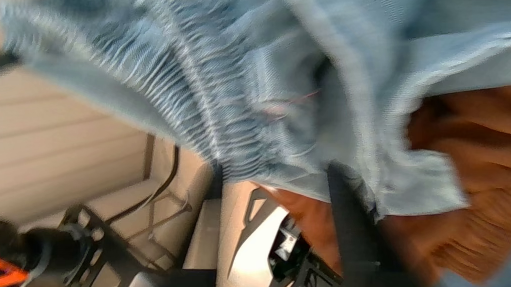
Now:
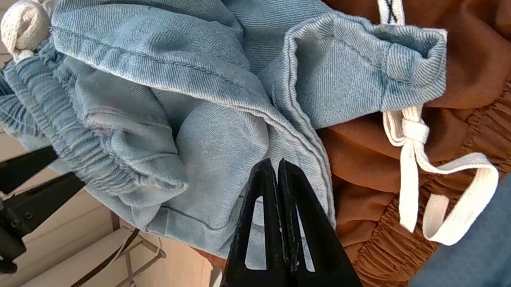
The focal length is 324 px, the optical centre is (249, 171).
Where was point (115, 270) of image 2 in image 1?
[138, 218]
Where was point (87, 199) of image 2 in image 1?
[125, 144]
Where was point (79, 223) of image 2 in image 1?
[114, 166]
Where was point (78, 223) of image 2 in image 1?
[113, 166]
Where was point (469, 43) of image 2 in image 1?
out of view
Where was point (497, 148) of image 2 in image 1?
out of view
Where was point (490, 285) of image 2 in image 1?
out of view
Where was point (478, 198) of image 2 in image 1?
out of view
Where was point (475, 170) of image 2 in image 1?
out of view
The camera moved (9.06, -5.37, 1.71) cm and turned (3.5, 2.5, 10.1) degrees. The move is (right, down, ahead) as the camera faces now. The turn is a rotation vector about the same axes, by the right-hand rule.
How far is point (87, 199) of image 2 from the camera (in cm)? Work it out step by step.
In image 1: (125, 144)
Lens distortion: small
Corrected for the turn = (125, 144) rotated by (-3.5, -2.5, -10.1) degrees = (108, 187)
Parallax in x = 108 - 87 = 21 px
Pixels from centre = 108 - 249 = -141 px
Depth = (focal length × move right - pixels from centre × move ahead) / parallax = (324 × 9.06 - (-141) × 1.71) / 21 = (2935.44 - (-241.11)) / 21 = 3176.55 / 21 = 151.3 cm
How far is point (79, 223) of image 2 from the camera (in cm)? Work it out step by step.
In image 1: (114, 166)
Lens distortion: small
Corrected for the turn = (114, 166) rotated by (-3.5, -2.5, -10.1) degrees = (100, 211)
Parallax in x = 100 - 79 = 21 px
Pixels from centre = 100 - 249 = -149 px
Depth = (focal length × move right - pixels from centre × move ahead) / parallax = (324 × 9.06 - (-149) × 1.71) / 21 = (2935.44 - (-254.79)) / 21 = 3190.23 / 21 = 151.9 cm
